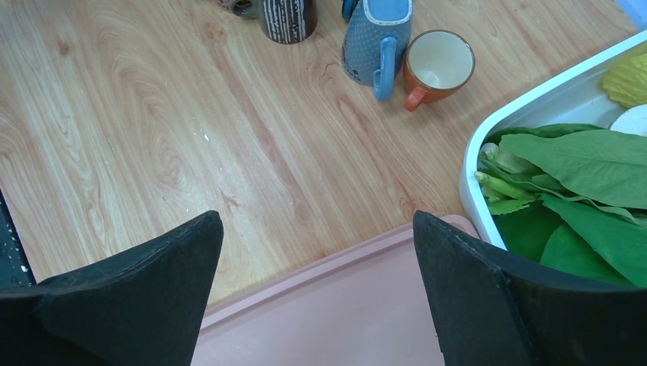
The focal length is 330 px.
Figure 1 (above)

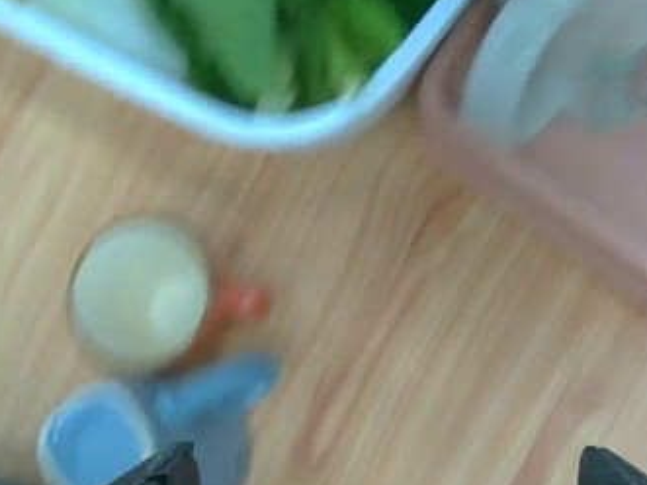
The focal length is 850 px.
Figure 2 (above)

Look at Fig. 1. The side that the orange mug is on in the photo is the right.
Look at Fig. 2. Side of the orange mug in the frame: left.
